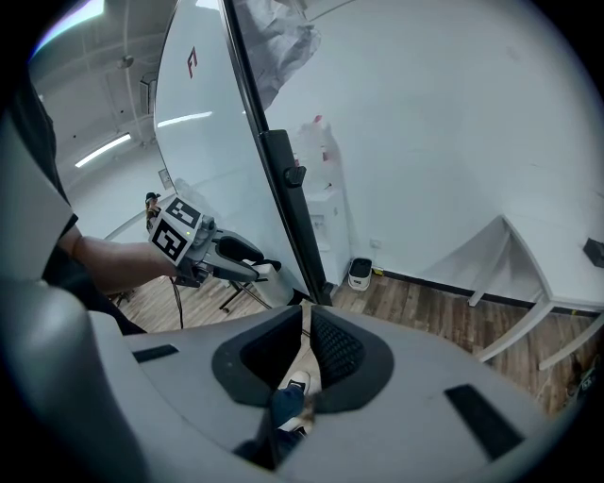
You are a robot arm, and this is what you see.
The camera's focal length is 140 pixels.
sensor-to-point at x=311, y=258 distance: 22.8 centimetres
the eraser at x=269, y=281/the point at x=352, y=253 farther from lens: the point at x=352, y=253
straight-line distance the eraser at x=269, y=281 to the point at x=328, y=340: 21.6 centimetres
